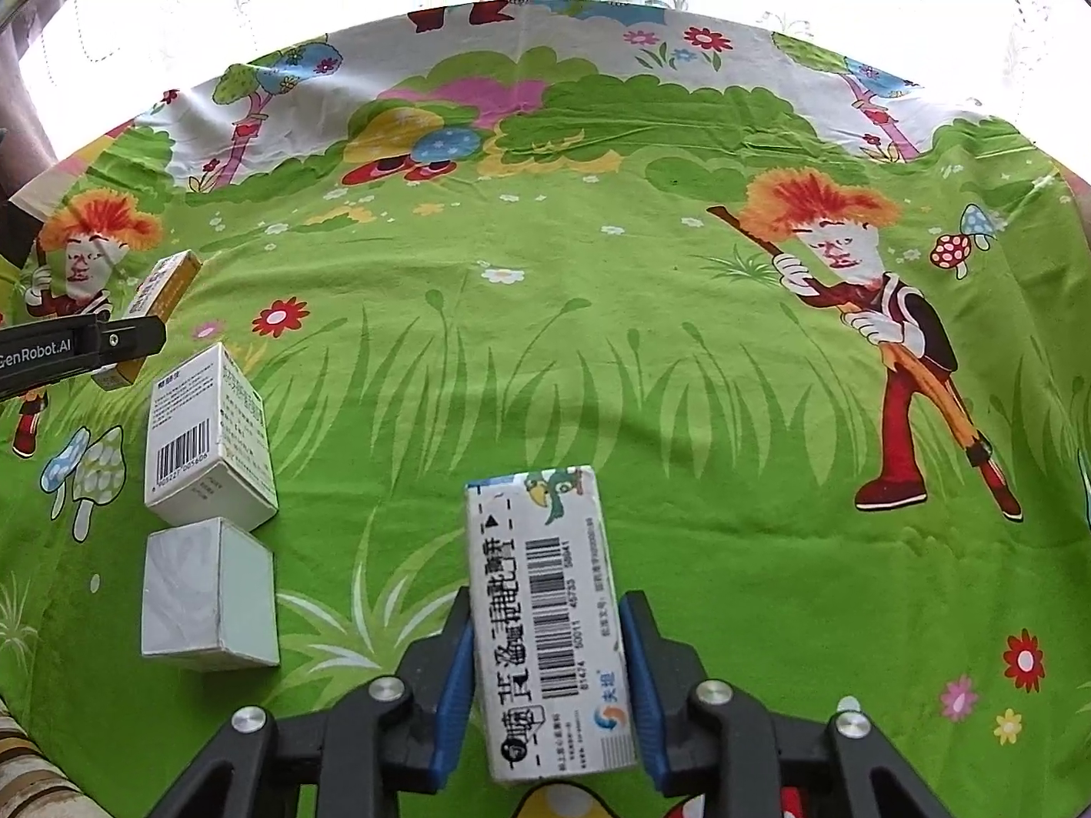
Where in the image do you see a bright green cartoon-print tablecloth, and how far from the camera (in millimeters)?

[701, 429], 171 mm

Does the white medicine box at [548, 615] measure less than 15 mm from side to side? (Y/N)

N

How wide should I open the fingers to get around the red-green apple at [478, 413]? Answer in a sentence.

I can't tell, because I don't see any red-green apple.

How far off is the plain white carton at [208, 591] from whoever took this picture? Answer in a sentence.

The plain white carton at [208, 591] sits about 109 mm away.

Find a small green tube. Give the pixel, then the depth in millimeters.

The camera can't see the small green tube from here.

